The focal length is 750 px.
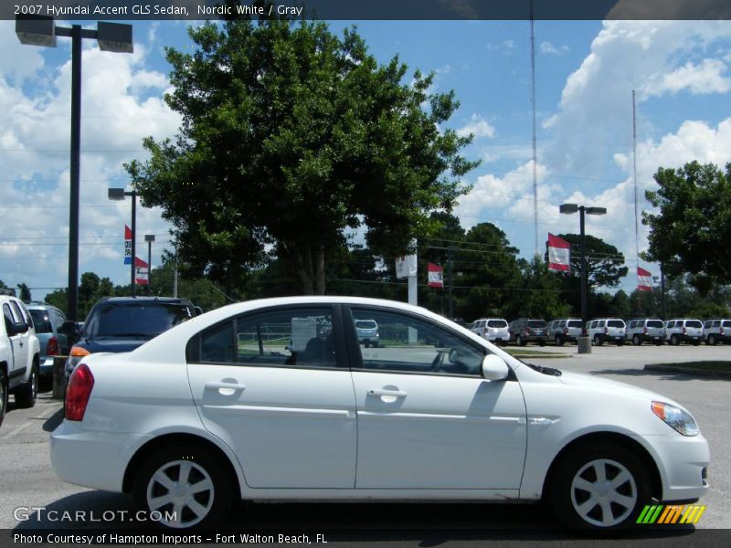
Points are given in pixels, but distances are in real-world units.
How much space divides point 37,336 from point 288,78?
7379mm

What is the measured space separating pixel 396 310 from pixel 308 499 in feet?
4.86

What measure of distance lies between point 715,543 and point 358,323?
9.64 ft

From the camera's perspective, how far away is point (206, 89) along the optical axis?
57.0ft

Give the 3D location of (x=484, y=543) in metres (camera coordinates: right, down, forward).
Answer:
(0.83, 1.87, 5.23)

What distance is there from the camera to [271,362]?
543cm

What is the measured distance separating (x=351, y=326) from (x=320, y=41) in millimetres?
13584

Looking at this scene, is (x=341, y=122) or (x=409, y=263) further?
(x=409, y=263)

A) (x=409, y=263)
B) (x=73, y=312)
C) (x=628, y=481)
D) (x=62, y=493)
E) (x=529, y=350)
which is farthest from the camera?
(x=529, y=350)

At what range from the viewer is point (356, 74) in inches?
663

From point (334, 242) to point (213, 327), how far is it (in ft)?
38.4

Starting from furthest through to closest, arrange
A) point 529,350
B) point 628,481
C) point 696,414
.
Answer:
point 529,350 > point 696,414 > point 628,481

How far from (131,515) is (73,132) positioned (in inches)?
437

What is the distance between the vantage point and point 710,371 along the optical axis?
2041 centimetres

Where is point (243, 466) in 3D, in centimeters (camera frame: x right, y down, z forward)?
(-84, 132, 517)

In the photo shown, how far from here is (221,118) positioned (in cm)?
1543

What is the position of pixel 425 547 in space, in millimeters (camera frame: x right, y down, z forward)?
(404, 1848, 5094)

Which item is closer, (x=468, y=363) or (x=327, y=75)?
(x=468, y=363)

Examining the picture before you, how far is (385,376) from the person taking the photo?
5.32 meters

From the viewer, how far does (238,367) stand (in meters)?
5.34

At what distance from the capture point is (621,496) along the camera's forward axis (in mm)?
5309

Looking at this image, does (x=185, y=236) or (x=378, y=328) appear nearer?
(x=378, y=328)

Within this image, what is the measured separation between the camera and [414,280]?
32.2 metres
